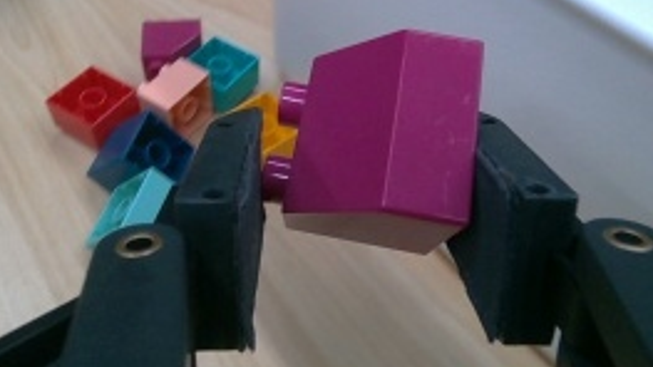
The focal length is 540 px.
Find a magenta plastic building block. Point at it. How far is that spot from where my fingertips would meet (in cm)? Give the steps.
Where the fingertips would meet: pixel (349, 143), depth ≈ 11.2 cm
Magenta plastic building block: pixel (378, 182), depth ≈ 8.3 cm
Ahead = object depth − fingertip depth = 8.3 − 11.2 = -2.9 cm
Right of the fingertips ≈ 0.2 cm
Down from the fingertips ≈ 0.4 cm
Straight-line distance = √(ahead² + right² + down²) = √((-2.9)² + 0.2² + 0.4²) = 2.9 cm
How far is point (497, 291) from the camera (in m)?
0.07
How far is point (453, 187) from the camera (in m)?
0.08
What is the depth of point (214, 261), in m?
0.07
